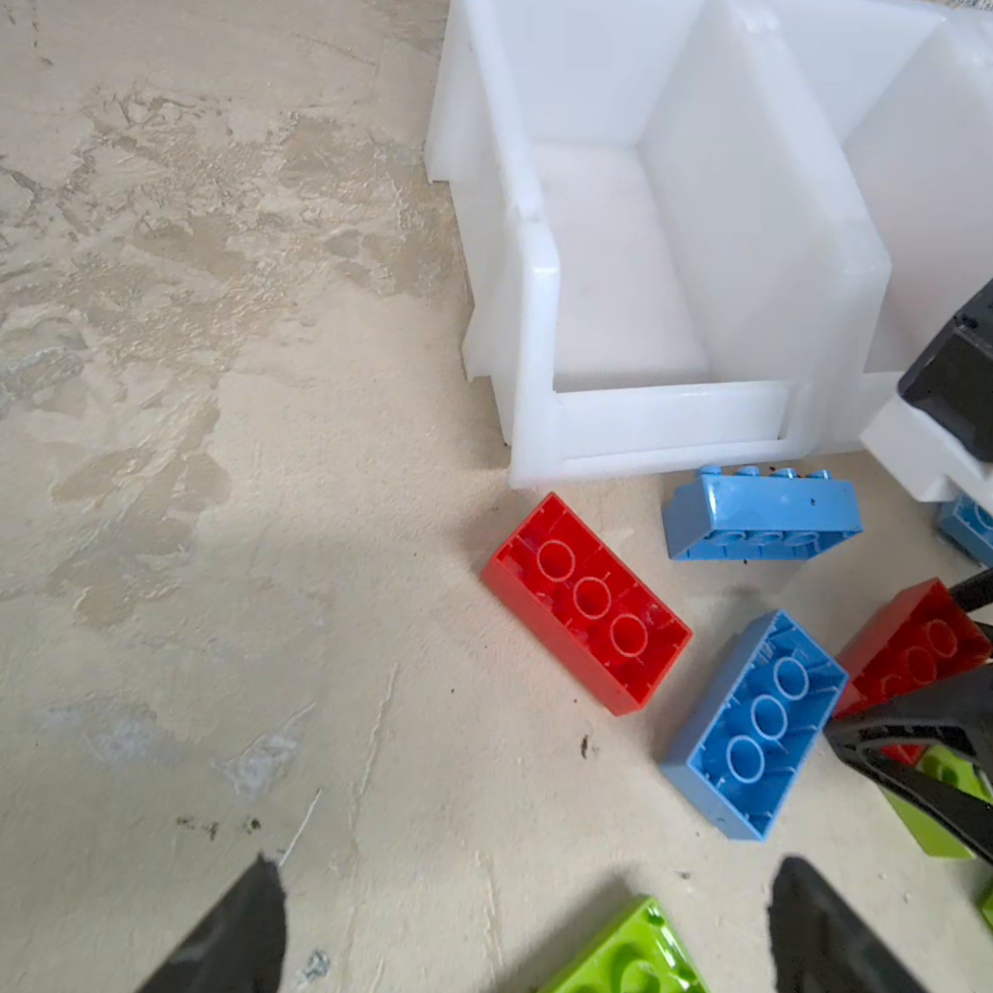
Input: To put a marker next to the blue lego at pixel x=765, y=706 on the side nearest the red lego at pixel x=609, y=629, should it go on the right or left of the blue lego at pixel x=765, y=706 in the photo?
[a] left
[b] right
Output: a
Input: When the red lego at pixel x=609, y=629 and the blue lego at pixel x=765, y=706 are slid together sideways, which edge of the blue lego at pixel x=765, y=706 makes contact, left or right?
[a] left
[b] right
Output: a
